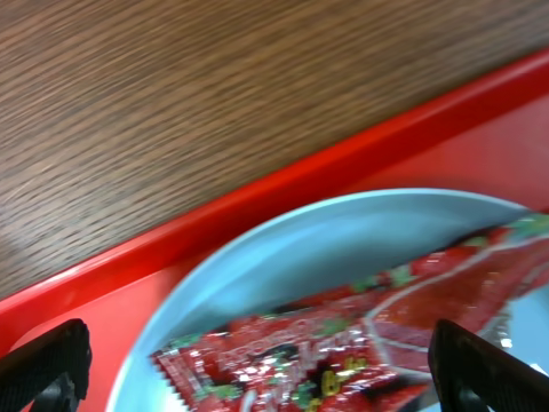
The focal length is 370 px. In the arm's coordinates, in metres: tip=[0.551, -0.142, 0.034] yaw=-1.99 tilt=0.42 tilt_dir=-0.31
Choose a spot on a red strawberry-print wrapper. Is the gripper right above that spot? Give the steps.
Red strawberry-print wrapper: pixel (324, 355)
Spot straight below the gripper: (263, 304)
Gap right in the picture ≈ 0.021 m
Gap up in the picture ≈ -0.015 m
Picture right, in the arm's axes = (cos(yaw), sin(yaw)) = (cos(-1.99), sin(-1.99)) = (-0.407, -0.913)
Picture up, in the arm's axes = (-sin(yaw), cos(yaw)) = (0.913, -0.407)
Move = gap right · picture right + gap up · picture up = 0.021 · (-0.407, -0.913) + (-0.015) · (0.913, -0.407) = (-0.022, -0.013) m
New position = tip + move = (0.551, -0.142) + (-0.022, -0.013) = (0.529, -0.155) m
Length of the move = √((-0.022)² + (-0.013)²) = 0.026 m
Lined up (within 0.02 m)? 0.026 ≥ 0.02, so no
